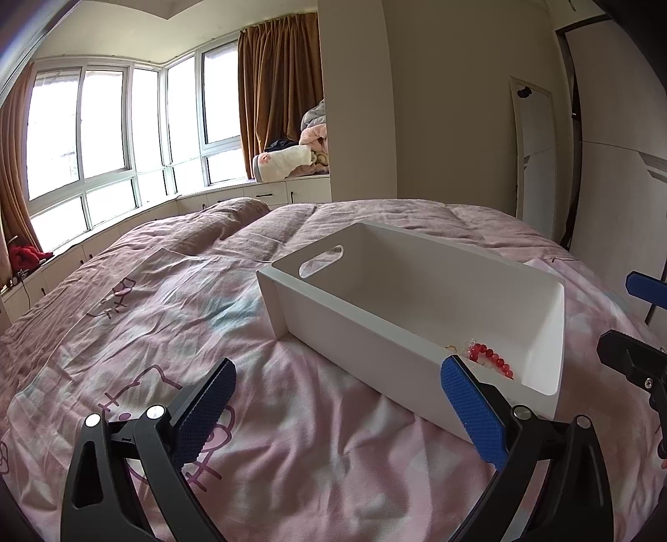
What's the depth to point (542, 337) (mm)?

Point (542, 337) sits about 219 millimeters away.

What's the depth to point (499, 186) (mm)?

Point (499, 186) sits about 1306 millimeters away.

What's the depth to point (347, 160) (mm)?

Point (347, 160) sits about 1306 millimeters away.

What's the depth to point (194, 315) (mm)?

Point (194, 315) sits about 329 millimeters away.

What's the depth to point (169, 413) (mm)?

Point (169, 413) sits about 64 millimeters away.

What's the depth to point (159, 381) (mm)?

Point (159, 381) sits about 222 millimeters away.

